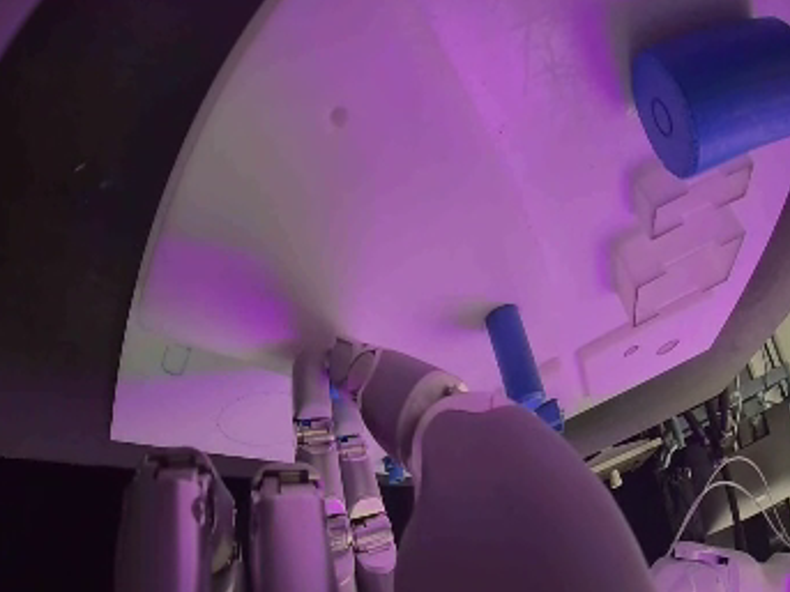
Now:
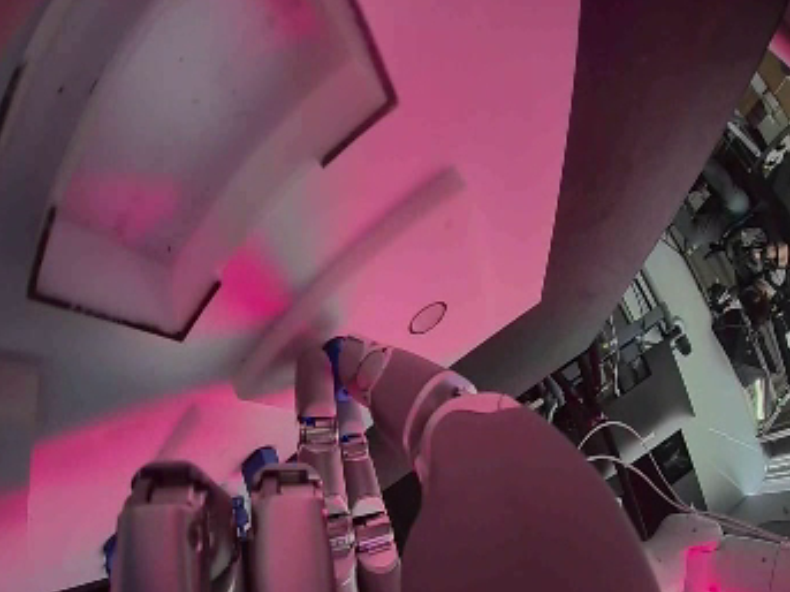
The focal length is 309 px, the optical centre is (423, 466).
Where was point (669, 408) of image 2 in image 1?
[782, 473]
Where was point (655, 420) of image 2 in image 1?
[769, 482]
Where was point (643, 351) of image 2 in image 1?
[764, 409]
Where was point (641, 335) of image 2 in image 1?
[763, 392]
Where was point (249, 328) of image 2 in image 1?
[611, 326]
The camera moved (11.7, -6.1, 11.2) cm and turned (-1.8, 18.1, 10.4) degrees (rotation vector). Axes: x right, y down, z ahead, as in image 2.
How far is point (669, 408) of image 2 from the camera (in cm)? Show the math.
Same point in image 1: (782, 473)
Lens distortion: too large to triangulate
Estimated depth ~ 125.5 cm
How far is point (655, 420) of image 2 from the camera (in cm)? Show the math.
Same point in image 1: (769, 482)
Lens distortion: too large to triangulate
Estimated depth ~ 129.1 cm
